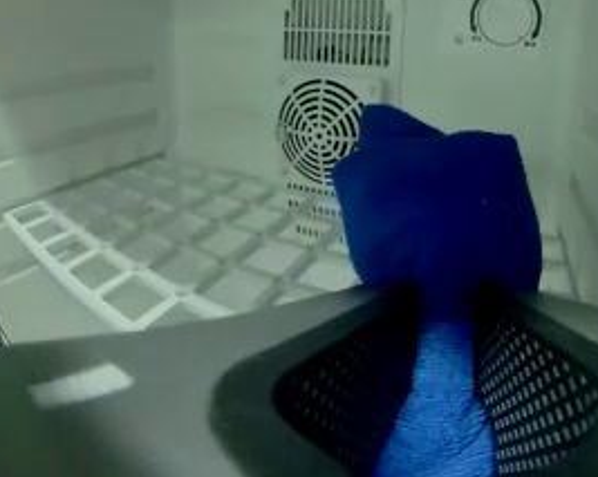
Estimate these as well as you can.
> What's the front-to-back distance from pixel (585,54) to pixel (276,23), relative to the camera?
About 4.9 inches.
> What's the front-to-back distance from pixel (484,113) to pixel (195,115), relative to the camera?
About 5.8 inches.
> What's the front-to-back distance from pixel (410,186) to pixel (316,19), relative to the camera?
About 4.1 inches.
> Tell me the distance from the viewpoint to pixel (386,59).
About 7.8 inches.
> What is the direct line distance between pixel (386,59) and pixel (316,19)?
About 2.5 inches.
> How far is pixel (195,115) to pixel (585,54)?
About 12.8 inches.
> Let me check the distance from pixel (276,23) to pixel (484,113).
About 6.9 inches.
